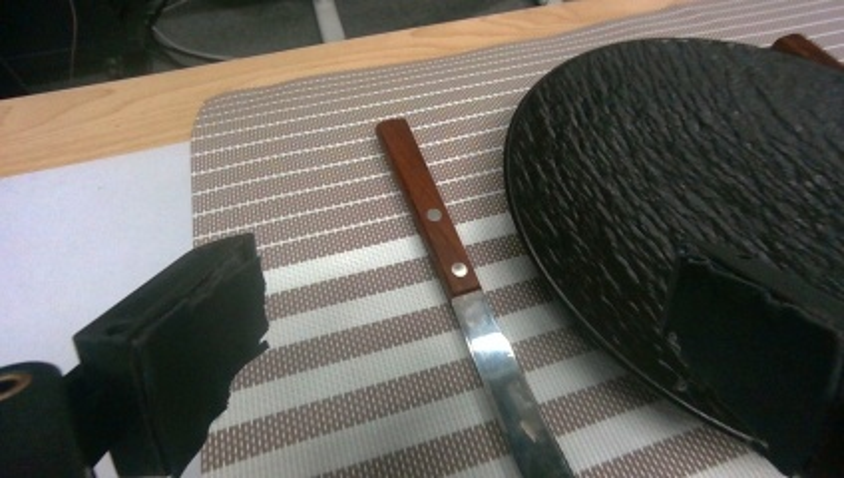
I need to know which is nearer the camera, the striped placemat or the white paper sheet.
striped placemat

